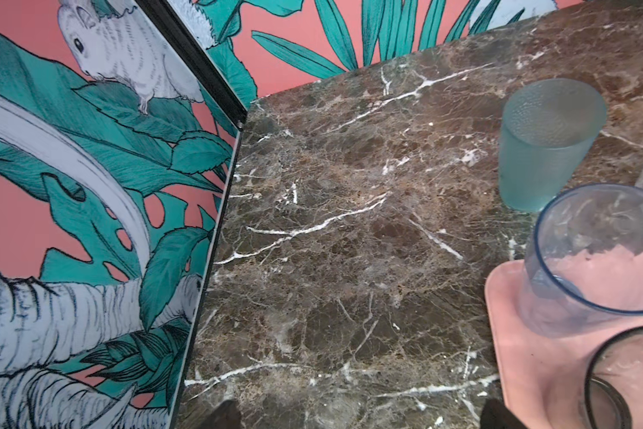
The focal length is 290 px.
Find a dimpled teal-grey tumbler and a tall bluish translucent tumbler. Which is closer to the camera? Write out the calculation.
Dimpled teal-grey tumbler: at (552, 112), depth ≈ 26.0 cm
Tall bluish translucent tumbler: at (616, 257), depth ≈ 21.8 cm
Compare the depths: 21.8 < 26.0
Answer: tall bluish translucent tumbler
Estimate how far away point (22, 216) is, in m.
0.293
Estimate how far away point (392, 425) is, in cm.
29.7
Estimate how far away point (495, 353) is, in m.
0.289
